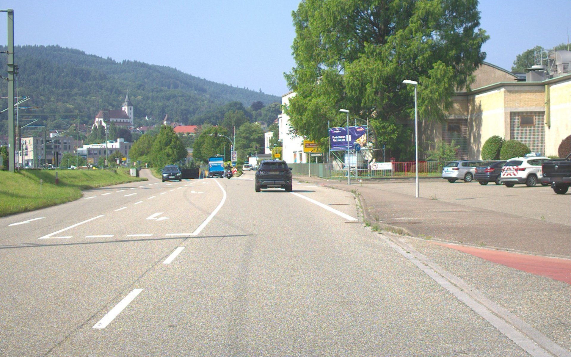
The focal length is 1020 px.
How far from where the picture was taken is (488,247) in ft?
57.7

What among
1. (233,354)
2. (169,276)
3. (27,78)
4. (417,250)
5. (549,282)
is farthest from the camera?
(27,78)

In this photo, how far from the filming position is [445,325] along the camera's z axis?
9.55m

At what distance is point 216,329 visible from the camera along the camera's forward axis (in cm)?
939

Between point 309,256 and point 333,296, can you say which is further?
point 309,256

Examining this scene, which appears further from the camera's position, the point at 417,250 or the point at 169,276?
the point at 417,250

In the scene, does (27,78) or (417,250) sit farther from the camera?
(27,78)

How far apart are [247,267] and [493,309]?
4858 millimetres

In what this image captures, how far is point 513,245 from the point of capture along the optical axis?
1784 centimetres

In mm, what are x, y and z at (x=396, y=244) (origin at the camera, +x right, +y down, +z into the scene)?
(2116, 1289, 19149)

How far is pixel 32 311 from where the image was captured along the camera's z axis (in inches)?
414

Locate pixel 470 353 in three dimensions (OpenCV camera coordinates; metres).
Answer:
(1.52, 1.44, 8.27)

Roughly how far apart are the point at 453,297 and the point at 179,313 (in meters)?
3.25

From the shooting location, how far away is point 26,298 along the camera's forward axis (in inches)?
455

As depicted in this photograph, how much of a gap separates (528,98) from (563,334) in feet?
225

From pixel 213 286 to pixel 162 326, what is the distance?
3.03 meters

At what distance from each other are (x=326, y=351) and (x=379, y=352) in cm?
44

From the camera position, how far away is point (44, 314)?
10220mm

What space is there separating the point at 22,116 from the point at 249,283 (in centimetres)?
5308

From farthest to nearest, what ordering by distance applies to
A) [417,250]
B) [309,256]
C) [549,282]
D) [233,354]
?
[417,250] > [309,256] > [549,282] > [233,354]

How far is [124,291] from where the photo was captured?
12.1 metres

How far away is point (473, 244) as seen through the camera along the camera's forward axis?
18329 mm

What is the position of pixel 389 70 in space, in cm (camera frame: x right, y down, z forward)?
(828, -813, 7967)
